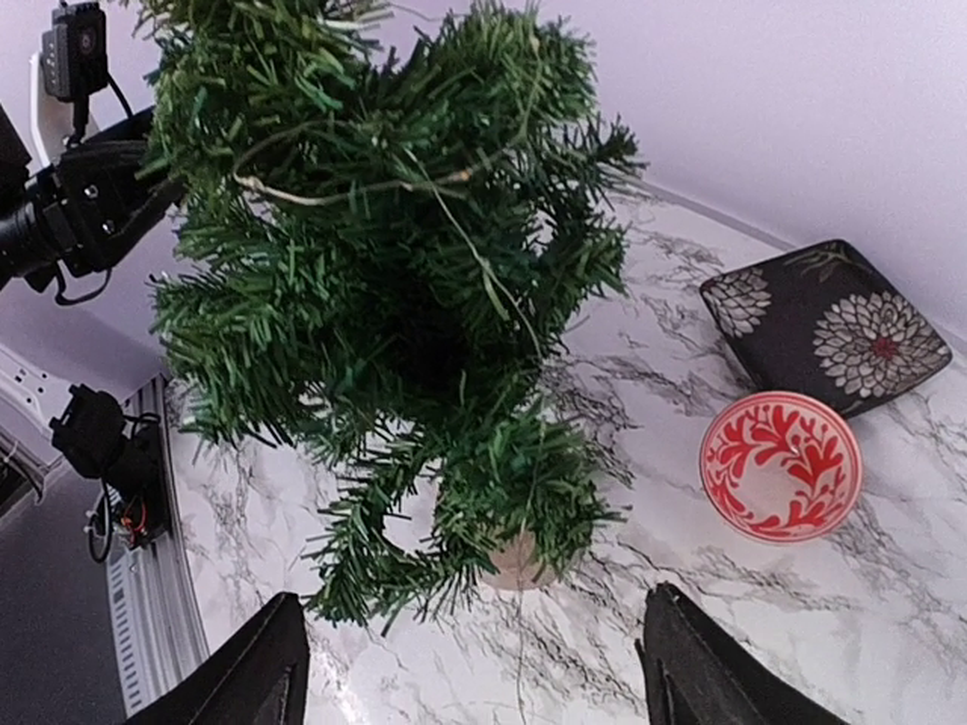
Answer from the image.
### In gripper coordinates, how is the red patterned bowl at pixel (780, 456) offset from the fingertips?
right 0.229 meters / down 0.124 meters / forward 0.206 meters

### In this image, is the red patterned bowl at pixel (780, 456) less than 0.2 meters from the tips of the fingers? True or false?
false

